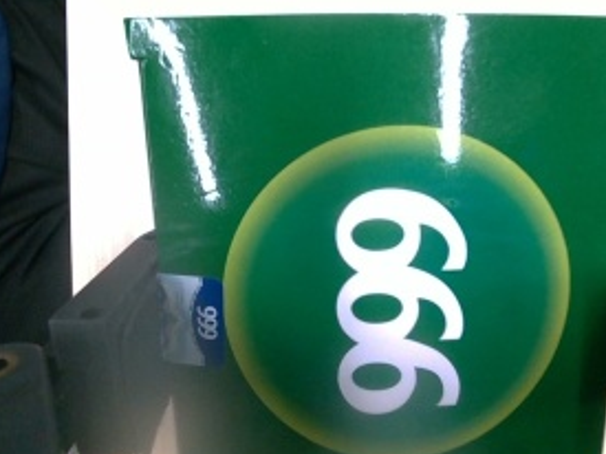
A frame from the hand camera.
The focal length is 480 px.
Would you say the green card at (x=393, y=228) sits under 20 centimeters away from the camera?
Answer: yes
